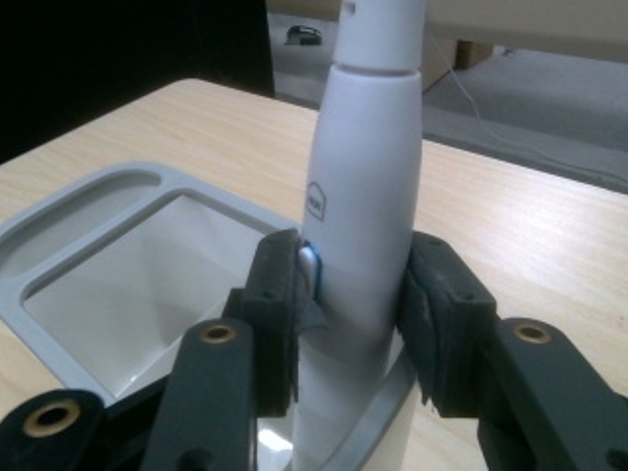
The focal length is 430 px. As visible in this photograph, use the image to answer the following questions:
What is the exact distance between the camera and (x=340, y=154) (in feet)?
0.26

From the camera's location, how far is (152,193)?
16.3 centimetres

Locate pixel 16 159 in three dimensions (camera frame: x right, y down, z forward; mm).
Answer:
(-291, -74, 411)

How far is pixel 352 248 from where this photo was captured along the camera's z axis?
0.272 feet

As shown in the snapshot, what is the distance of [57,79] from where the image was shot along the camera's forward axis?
0.85 meters

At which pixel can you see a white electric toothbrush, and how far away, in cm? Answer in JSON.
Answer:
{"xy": [366, 214], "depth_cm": 8.1}

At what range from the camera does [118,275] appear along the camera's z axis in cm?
16.8

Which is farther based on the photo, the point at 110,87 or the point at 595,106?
the point at 595,106

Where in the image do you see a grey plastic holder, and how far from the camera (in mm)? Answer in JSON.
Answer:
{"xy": [12, 258], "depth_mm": 146}

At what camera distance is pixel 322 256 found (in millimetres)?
86

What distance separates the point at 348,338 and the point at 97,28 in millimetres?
1024

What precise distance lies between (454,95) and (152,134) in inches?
62.18

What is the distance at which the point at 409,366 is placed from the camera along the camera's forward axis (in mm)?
84

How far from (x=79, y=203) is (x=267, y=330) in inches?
5.13

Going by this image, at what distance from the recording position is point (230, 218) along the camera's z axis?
0.524 feet

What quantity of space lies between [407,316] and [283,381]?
0.098 feet

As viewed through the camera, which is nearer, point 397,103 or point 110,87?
point 397,103

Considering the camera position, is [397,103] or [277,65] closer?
[397,103]

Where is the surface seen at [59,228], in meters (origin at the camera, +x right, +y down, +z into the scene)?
(-0.097, -0.003, 0.161)
